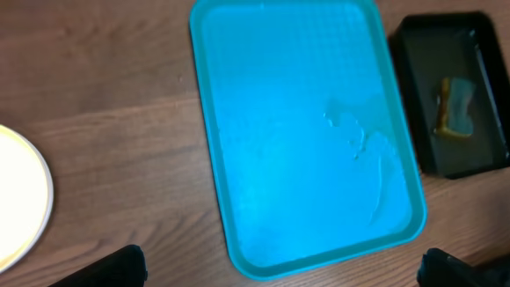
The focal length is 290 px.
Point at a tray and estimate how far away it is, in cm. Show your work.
Location: (290, 132)
Edge pixels: (207, 145), (401, 106)
Span in the image = √((401 − 207)² + (145 − 106)²) = 198 px
Physical span ≈ 30.6 cm
Distance from the camera = focal length × physical span / span in the image = 290 × 30.6 / 198 = 44.8 cm
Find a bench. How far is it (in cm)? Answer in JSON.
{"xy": [115, 71], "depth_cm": 38.1}
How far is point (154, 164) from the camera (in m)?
0.375
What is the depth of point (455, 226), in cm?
46.1
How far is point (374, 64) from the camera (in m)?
0.469
